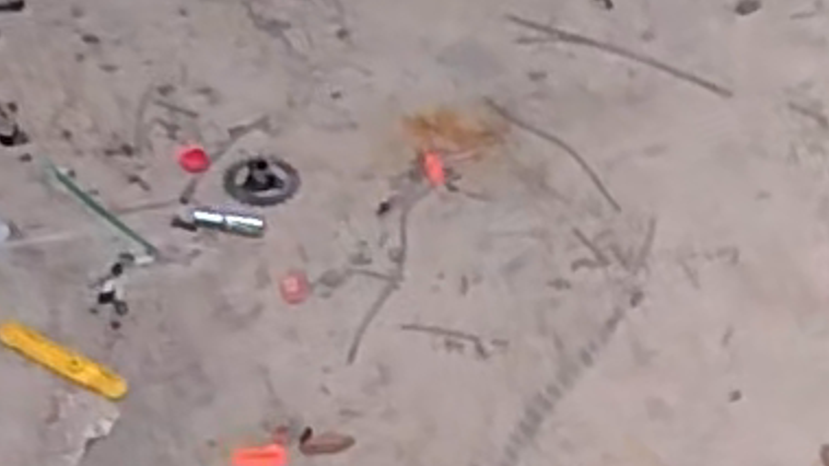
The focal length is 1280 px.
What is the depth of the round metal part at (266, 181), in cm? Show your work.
Edges: (223, 181), (300, 181)
True span ≈ 9.0 cm
Span in pixels = 300 − 223 = 77 px
Distance = focal length × true span / span in pixels = 1280 × 9.0 / 77 = 149.6 cm
